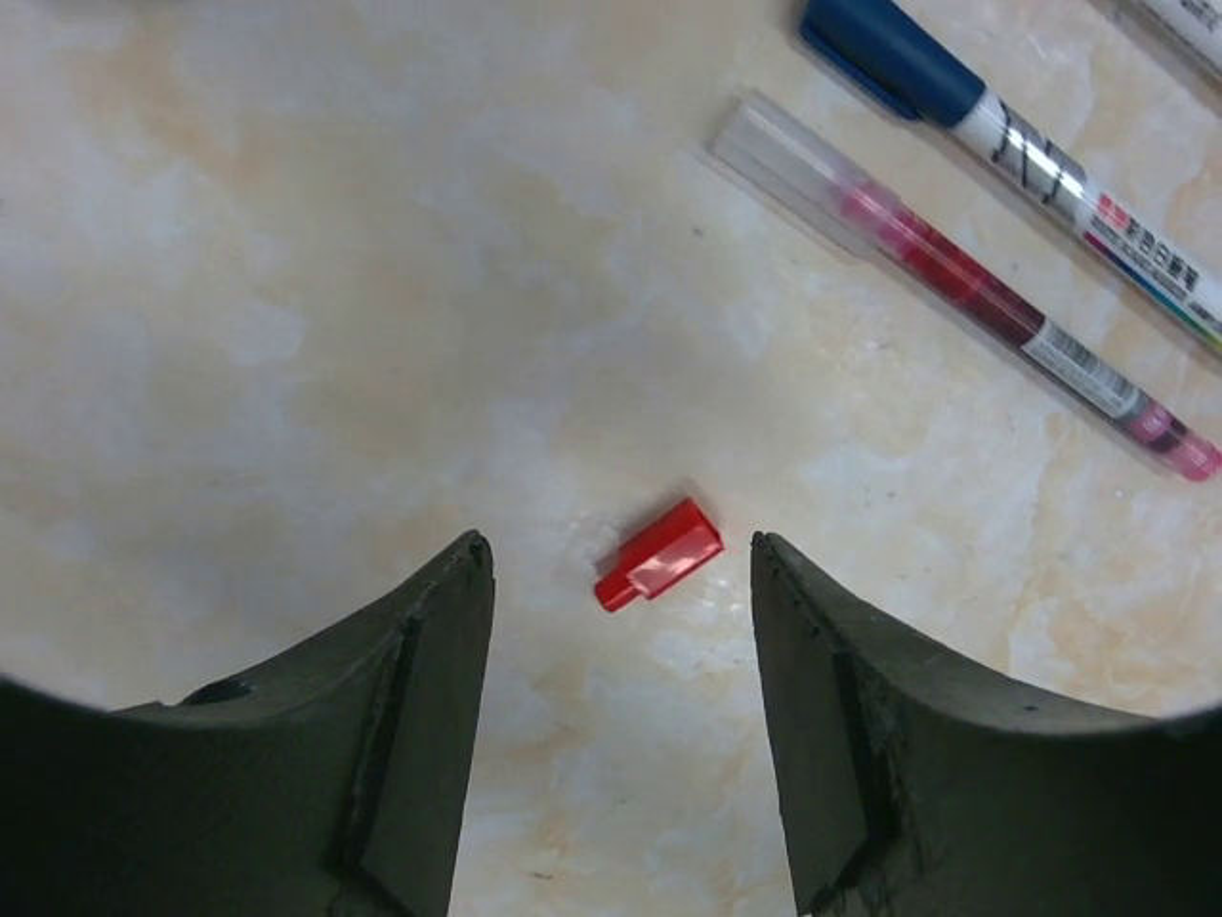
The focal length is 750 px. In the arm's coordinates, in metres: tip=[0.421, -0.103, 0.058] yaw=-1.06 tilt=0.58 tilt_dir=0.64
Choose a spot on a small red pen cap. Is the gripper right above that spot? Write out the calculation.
Small red pen cap: pixel (680, 543)
Spot straight below the gripper: (640, 490)
Gap right in the image ≈ 0.011 m
Gap up in the image ≈ -0.009 m
Image right, in the arm's axes = (cos(yaw), sin(yaw)) = (cos(-1.06), sin(-1.06)) = (0.489, -0.872)
Image up, in the arm's axes = (-sin(yaw), cos(yaw)) = (0.872, 0.489)
Move = gap right × image right + gap up × image up = 0.011 × (0.489, -0.872) + (-0.009) × (0.872, 0.489) = (-0.002, -0.014) m
Goal = tip + move = (0.421, -0.103) + (-0.002, -0.014) = (0.419, -0.117) m
Distance to move = √((-0.002)² + (-0.014)²) = 0.014 m
Lined up (within 0.02 m)? 0.014 < 0.02, so yes
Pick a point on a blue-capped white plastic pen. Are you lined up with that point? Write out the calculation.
Blue-capped white plastic pen: pixel (871, 39)
Spot straight below the gripper: (640, 490)
Gap right in the image ≈ 0.046 m
Gap up in the image ≈ 0.099 m
Image right, in the arm's axes = (cos(yaw), sin(yaw)) = (cos(-1.06), sin(-1.06)) = (0.489, -0.872)
Image up, in the arm's axes = (-sin(yaw), cos(yaw)) = (0.872, 0.489)
Move = gap right × image right + gap up × image up = 0.046 × (0.489, -0.872) + 0.099 × (0.872, 0.489) = (0.109, 0.008) m
Goal = tip + move = (0.421, -0.103) + (0.109, 0.008) = (0.530, -0.095) m
Distance to move = √(0.109² + 0.008²) = 0.109 m
Lined up (within 0.02 m)? 0.109 ≥ 0.02, so no
